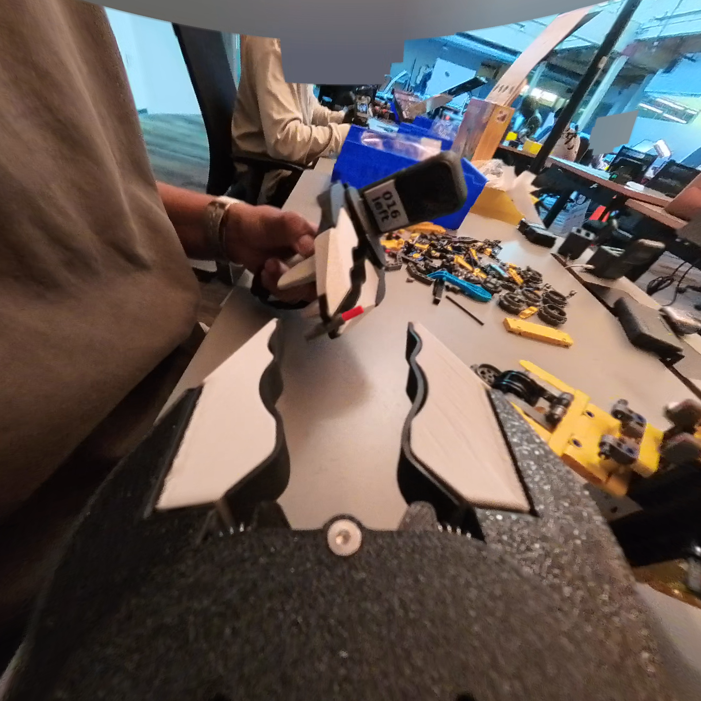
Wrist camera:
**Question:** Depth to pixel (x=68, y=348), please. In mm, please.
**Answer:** 157 mm

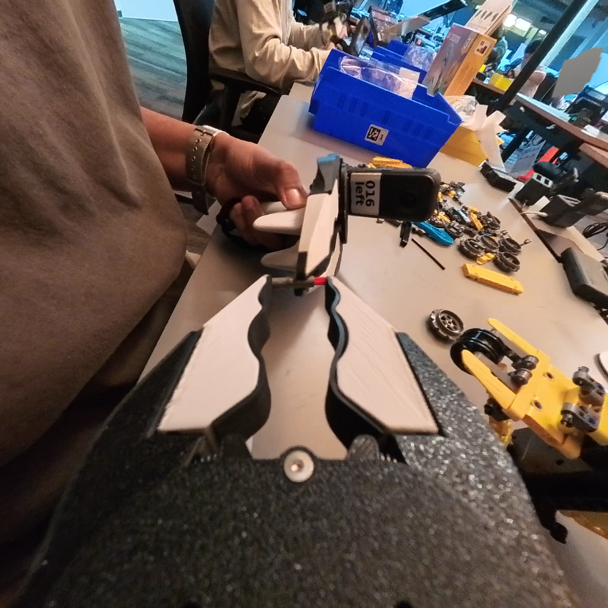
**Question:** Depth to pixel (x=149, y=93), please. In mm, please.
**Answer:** 2070 mm

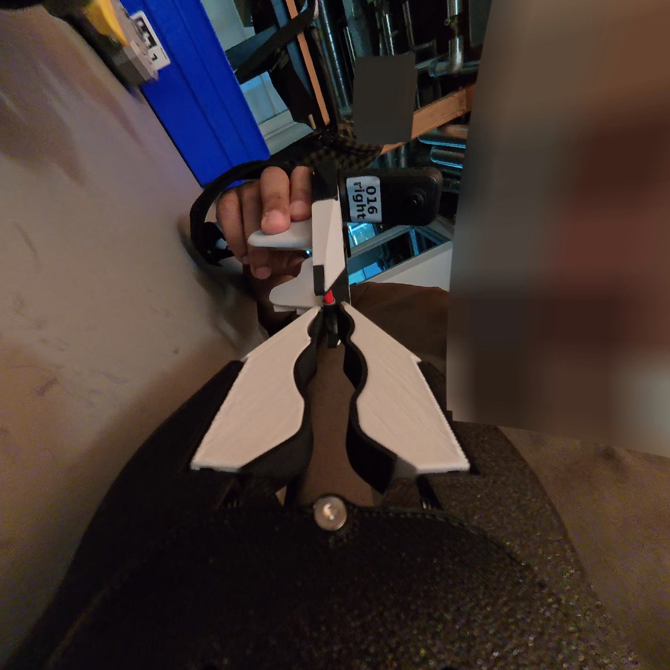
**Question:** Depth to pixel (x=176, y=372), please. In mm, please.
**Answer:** 154 mm

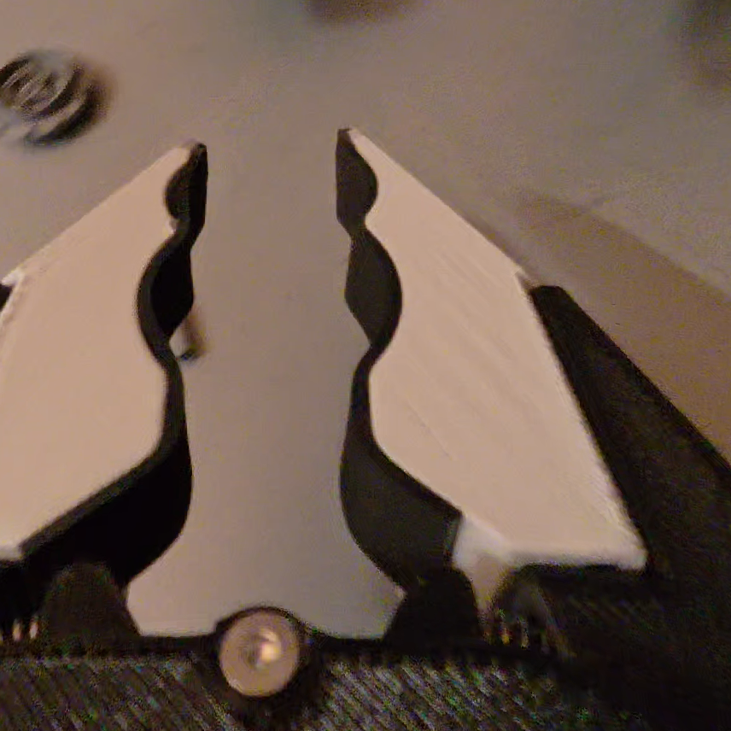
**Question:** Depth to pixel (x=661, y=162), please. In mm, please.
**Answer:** 210 mm

